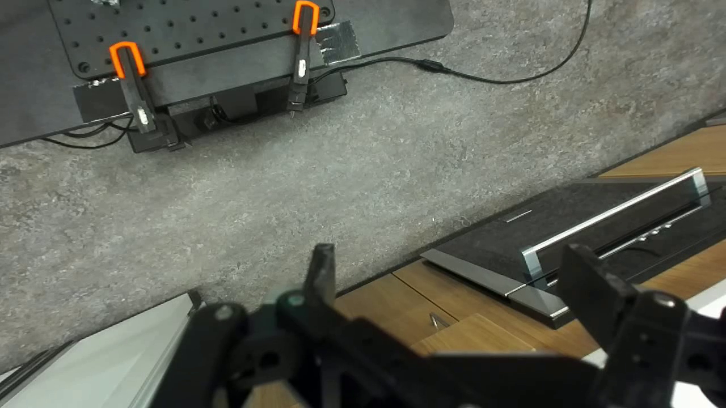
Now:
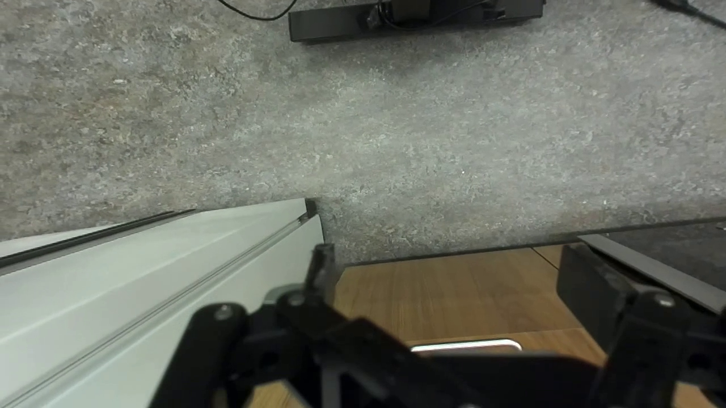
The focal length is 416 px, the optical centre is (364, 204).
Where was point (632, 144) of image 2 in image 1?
[438, 172]
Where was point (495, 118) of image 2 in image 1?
[335, 176]
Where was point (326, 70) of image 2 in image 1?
[177, 169]
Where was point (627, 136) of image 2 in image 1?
[433, 167]
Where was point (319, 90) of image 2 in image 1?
[173, 189]
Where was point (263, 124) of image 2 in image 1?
[124, 234]
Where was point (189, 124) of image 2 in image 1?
[39, 255]
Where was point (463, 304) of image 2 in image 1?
hidden
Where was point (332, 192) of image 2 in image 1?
[212, 277]
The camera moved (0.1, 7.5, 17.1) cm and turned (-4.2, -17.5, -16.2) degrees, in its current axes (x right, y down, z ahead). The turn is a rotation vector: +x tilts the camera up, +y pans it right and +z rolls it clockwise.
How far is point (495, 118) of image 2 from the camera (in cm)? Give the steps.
Same point in image 1: (335, 176)
Lens distortion: small
With the camera's turn undone = (335, 176) rotated by (4.2, 17.5, 16.2) degrees = (476, 155)
Parallax in y = 155 - 118 = 37 px
Pixels from centre = 155 - 204 = -49 px
Depth = (focal length × move down - pixels from centre × move ahead) / parallax = (416 × 7.5 - (-49) × 17.1) / 37 = (3120 - (-837.9)) / 37 = 3957.9 / 37 = 107.0 cm
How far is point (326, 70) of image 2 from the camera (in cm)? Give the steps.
Same point in image 1: (177, 169)
Lens distortion: small
With the camera's turn undone = (177, 169) rotated by (4.2, 17.5, 16.2) degrees = (332, 112)
Parallax in y = 112 - 70 = 42 px
Pixels from centre = 112 - 204 = -92 px
Depth = (focal length × move down - pixels from centre × move ahead) / parallax = (416 × 7.5 - (-92) × 17.1) / 42 = (3120 - (-1573.2)) / 42 = 4693.2 / 42 = 111.7 cm
